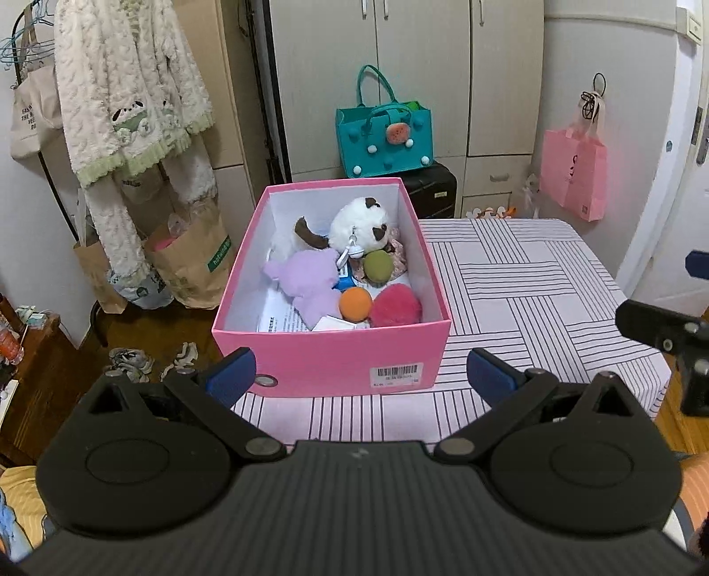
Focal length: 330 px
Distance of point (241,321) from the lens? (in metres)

The depth of point (241,321) is 0.336 m.

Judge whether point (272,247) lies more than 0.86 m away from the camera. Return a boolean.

false

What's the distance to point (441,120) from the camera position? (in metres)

Along the camera's viewing axis, point (441,120) is 1.119 m out.

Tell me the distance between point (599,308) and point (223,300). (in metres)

The distance from point (599,308) to point (223,300) is 0.499 m.

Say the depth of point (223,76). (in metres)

Point (223,76) sits 0.967 m from the camera.

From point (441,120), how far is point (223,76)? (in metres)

Point (441,120) and point (223,76) are 0.822 m apart.

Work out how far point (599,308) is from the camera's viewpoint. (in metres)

The range from the camera to point (599,308) is 0.396 m.

